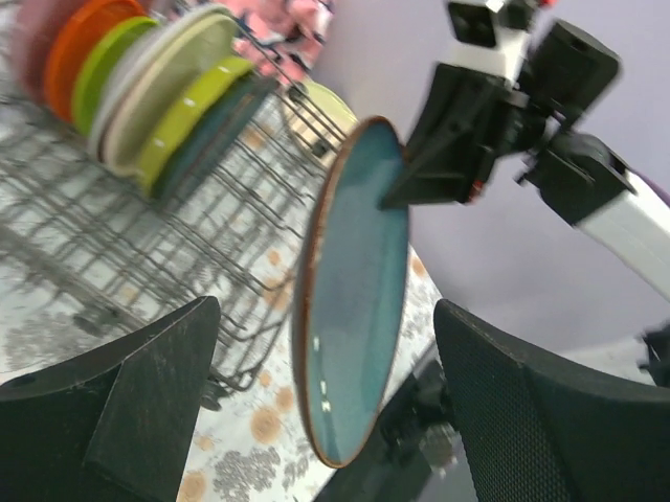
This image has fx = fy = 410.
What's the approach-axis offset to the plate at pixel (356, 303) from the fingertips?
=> Roughly 7.7 cm.
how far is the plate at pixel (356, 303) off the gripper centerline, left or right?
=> Right by 2.2 cm.
